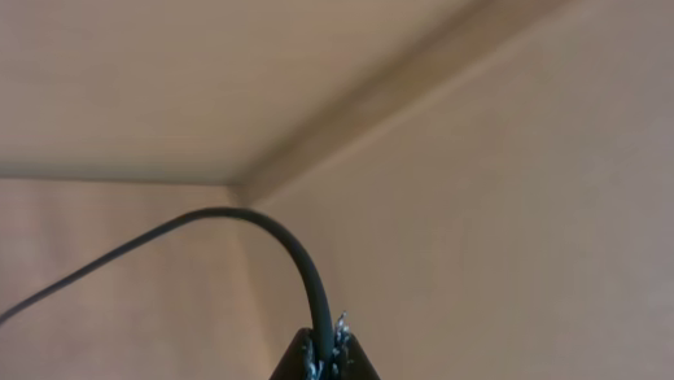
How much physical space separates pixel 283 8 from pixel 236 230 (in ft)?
1.25

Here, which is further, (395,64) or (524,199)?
(395,64)

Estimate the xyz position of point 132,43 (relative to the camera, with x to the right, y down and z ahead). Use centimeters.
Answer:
(-18.3, -13.1, 37.8)

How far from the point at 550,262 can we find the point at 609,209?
2.72 inches

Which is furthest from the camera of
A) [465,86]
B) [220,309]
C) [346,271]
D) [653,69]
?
[220,309]

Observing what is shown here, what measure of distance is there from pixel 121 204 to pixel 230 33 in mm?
294

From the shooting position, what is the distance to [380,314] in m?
0.51

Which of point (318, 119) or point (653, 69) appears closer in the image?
point (653, 69)

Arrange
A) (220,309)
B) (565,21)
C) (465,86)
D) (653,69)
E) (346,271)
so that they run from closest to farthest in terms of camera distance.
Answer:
1. (653,69)
2. (565,21)
3. (465,86)
4. (346,271)
5. (220,309)

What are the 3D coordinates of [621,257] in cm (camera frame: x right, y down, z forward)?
(24.2, 5.8, 35.7)

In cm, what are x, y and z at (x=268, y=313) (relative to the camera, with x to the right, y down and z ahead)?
(-10.3, 18.8, 63.4)

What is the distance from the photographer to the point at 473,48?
0.46 meters

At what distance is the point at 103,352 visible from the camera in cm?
46.2

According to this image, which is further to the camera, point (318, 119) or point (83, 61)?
point (318, 119)

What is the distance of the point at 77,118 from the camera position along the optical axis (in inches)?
17.70

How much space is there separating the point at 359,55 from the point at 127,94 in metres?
0.26

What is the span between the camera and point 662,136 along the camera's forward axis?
34.3cm

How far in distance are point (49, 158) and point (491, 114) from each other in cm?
50.7

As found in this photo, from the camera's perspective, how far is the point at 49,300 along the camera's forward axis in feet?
1.47

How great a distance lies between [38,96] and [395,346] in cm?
46.3

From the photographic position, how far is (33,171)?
496mm

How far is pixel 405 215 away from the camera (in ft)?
1.64

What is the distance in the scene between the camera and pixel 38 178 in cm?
49.8
